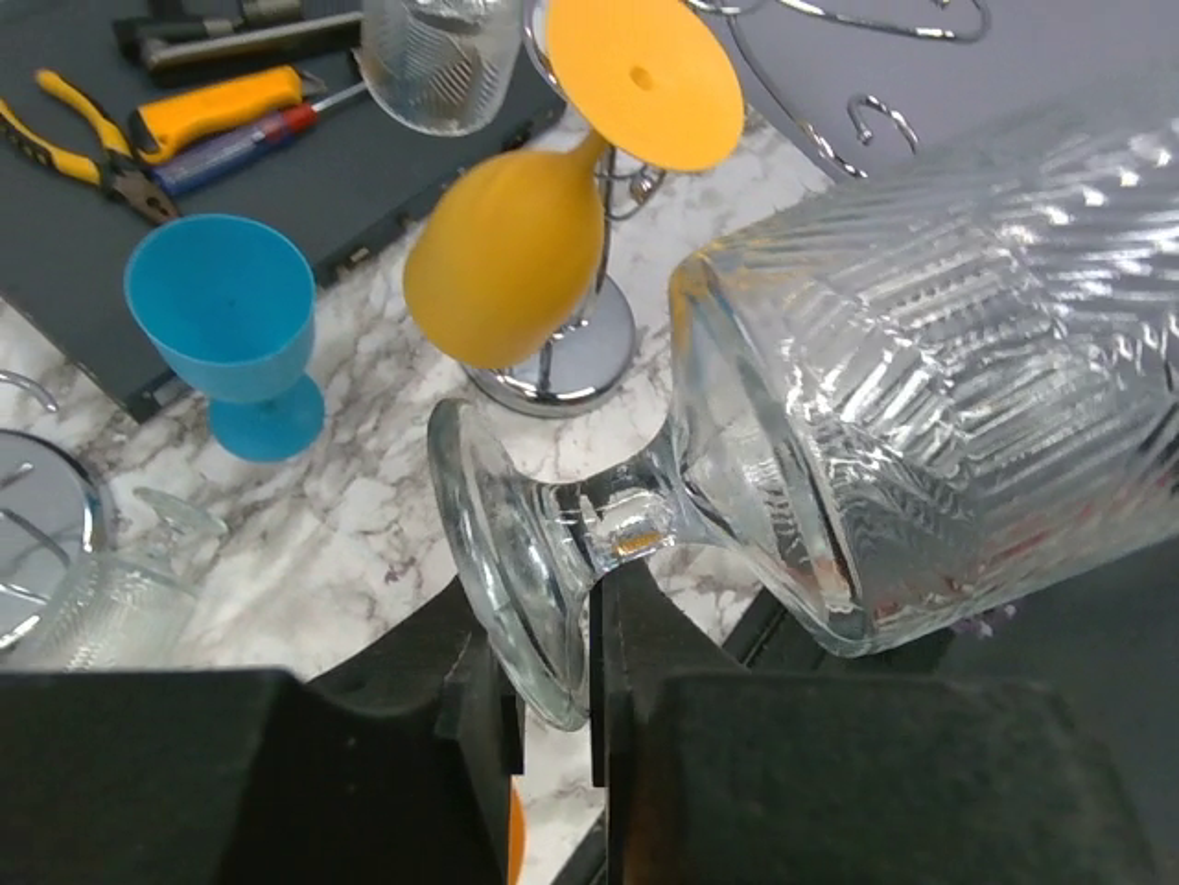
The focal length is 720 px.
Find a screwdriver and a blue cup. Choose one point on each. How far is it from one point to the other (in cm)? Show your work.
Screwdriver: at (231, 152), depth ≈ 49.4 cm
Blue cup: at (218, 286), depth ≈ 39.8 cm
Gap across the image ≈ 12.3 cm
Depth gap = 49.4 − 39.8 = 9.6 cm
Total distance = √(gap across the image² + depth gap²) = √(12.3² + 9.6²) = 15.6 cm
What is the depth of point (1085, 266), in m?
0.087
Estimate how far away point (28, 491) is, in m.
0.424
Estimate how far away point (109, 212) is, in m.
0.470
